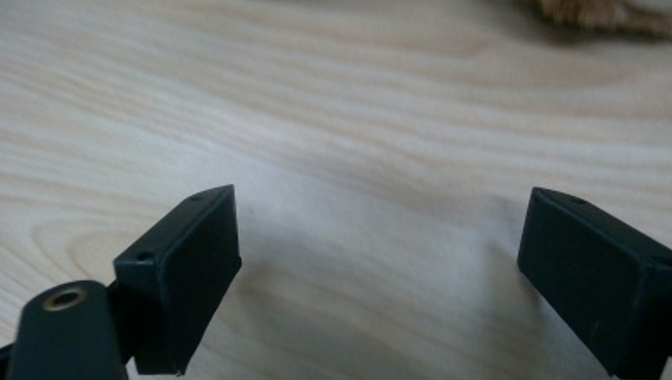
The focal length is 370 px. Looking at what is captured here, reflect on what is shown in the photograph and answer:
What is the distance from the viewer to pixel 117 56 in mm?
159

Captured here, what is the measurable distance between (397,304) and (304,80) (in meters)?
0.09

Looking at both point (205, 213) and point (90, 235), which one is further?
point (90, 235)

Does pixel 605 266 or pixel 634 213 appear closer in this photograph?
pixel 605 266

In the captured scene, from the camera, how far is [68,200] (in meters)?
0.12

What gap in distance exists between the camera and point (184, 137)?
0.14 m

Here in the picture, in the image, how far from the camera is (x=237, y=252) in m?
0.10

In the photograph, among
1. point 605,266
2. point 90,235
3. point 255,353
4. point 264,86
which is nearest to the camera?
point 605,266

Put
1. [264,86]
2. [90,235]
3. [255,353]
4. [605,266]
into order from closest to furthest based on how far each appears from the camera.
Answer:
[605,266], [255,353], [90,235], [264,86]

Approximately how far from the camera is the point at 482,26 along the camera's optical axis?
0.15 meters

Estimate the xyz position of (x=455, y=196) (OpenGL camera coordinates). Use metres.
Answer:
(0.038, -0.002, -0.116)

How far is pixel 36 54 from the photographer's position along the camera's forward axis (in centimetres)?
16.3

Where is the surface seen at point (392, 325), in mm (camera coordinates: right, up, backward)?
(15, -36, -98)

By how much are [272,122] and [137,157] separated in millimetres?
50

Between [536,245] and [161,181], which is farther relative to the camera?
[161,181]

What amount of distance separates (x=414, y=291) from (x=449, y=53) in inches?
3.83

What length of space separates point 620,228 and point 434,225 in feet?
0.16

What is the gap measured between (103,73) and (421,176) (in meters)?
0.14

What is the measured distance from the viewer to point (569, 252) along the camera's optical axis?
74mm

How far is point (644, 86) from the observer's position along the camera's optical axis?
131 millimetres

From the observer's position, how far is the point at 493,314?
0.10 m

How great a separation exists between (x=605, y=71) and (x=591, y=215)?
0.10m

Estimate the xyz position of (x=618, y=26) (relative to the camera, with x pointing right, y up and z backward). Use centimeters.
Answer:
(11.1, 6.5, -14.2)
